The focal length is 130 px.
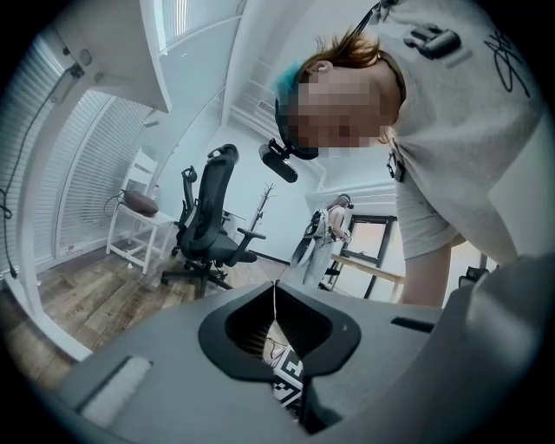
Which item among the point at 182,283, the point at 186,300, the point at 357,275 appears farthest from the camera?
the point at 357,275

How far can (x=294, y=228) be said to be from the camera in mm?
3393

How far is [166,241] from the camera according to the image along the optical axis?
1.032 metres

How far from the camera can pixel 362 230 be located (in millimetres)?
2546

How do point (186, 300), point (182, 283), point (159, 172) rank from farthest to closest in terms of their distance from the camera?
point (159, 172)
point (182, 283)
point (186, 300)

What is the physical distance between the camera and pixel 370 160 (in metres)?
2.485

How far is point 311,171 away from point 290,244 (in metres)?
2.184

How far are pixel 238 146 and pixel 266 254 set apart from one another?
2.613 meters

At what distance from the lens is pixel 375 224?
2307 mm

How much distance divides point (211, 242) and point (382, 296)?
2.730 meters

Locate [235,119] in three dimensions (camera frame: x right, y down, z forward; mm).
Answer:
(-982, -2371, 2654)

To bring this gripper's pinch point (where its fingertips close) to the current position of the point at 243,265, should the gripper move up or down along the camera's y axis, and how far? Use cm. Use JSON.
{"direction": "down", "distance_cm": 72.8}

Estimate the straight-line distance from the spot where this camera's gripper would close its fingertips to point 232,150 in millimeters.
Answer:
919

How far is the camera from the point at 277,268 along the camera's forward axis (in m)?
2.682

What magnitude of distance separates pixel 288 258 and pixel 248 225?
4.498ft

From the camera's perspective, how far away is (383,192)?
179.8cm

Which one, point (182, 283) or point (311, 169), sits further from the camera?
point (311, 169)

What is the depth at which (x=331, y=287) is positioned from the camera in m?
2.502

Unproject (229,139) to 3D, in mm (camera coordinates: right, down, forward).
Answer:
(-1059, -1771, 2620)

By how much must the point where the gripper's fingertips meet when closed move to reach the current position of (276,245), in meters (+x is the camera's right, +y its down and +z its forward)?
(-0.006, 0.658, 3.062)

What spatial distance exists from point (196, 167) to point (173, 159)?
1.058 meters

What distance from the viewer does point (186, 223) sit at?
786mm

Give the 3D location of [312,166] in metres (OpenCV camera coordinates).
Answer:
(1.010, -1.390, 3.413)

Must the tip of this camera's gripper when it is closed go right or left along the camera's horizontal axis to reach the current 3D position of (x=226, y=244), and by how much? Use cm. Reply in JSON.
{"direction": "left", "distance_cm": 36.8}

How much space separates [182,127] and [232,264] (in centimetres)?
159.9

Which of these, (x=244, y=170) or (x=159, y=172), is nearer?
(x=159, y=172)

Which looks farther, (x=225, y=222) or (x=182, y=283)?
(x=225, y=222)
